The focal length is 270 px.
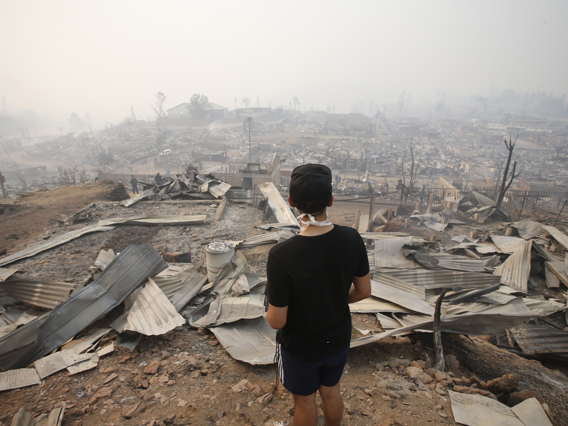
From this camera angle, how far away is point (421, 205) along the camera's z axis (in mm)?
14116

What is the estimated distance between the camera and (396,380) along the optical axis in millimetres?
2361

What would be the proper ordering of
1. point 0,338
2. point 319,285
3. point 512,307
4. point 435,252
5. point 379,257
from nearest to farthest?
point 319,285
point 0,338
point 512,307
point 379,257
point 435,252

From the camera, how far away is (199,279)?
392 cm

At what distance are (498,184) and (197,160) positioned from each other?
1091 inches

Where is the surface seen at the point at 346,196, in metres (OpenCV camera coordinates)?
(3.82, -1.03, 16.93)

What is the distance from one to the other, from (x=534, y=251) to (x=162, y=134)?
49254 mm

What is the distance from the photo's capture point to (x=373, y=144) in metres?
44.4

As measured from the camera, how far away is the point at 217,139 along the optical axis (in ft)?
141

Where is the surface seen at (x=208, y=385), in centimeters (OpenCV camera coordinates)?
(-65, 147, 231)

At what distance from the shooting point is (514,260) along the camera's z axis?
554 centimetres

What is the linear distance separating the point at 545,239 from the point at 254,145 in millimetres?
35952

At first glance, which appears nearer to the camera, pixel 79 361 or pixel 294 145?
pixel 79 361

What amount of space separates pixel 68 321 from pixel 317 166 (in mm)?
3290

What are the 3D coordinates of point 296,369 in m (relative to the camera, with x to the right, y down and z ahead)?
(0.06, 0.81, 1.42)

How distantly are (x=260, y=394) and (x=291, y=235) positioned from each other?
428 centimetres

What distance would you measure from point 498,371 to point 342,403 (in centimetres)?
210

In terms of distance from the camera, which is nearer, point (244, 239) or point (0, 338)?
point (0, 338)

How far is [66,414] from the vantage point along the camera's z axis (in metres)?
2.00

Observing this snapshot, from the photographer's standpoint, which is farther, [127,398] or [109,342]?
[109,342]

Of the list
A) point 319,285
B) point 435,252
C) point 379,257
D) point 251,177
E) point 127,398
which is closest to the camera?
point 319,285

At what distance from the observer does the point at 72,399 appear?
2.14m

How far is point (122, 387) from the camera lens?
2.27 metres
